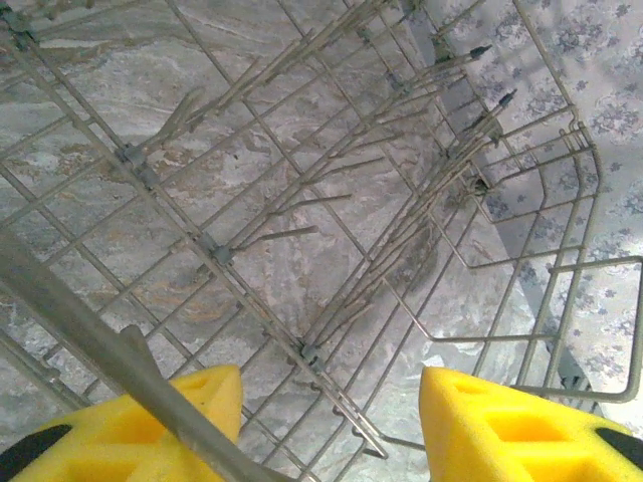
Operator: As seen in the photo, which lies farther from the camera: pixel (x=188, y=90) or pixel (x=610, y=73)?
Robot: Pixel (x=610, y=73), I'd say.
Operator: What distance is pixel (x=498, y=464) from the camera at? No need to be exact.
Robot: Somewhere near 0.05 metres.
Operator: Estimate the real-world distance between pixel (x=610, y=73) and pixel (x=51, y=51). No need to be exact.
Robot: Best guess: 0.59 metres.
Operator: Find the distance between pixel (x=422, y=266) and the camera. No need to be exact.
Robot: I'd say 0.46 metres.
